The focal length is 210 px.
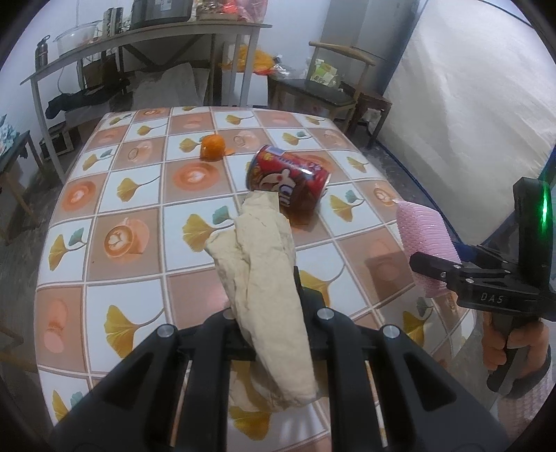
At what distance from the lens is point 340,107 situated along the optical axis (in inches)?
36.55

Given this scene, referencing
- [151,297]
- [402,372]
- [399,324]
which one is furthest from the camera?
[399,324]

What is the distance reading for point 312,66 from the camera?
1118 mm

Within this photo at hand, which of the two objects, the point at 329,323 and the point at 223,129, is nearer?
the point at 329,323

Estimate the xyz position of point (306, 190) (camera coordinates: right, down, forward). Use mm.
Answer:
(30, -34, 232)

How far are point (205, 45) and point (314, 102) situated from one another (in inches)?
41.05

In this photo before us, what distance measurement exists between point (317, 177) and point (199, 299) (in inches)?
6.95

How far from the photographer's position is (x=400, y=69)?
1274mm

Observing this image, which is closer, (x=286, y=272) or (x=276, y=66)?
(x=286, y=272)

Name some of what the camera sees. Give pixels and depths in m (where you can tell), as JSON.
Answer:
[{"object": "red cartoon-printed drink can", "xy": [288, 177], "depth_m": 0.233}, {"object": "crumpled beige paper wad", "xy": [264, 278], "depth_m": 0.076}, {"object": "small orange peel scrap", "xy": [212, 148], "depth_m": 0.305}, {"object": "bench", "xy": [15, 147]}]

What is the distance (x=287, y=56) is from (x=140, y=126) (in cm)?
200.7

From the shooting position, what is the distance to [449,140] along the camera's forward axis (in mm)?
1052

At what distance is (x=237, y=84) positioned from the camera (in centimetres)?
140.5

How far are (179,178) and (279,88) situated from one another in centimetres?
102.3

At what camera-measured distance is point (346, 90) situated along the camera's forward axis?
1229 millimetres

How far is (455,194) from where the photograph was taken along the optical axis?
1.081 meters

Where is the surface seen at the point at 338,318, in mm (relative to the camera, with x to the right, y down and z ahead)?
(23, 38, 75)

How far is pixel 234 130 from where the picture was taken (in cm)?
39.5
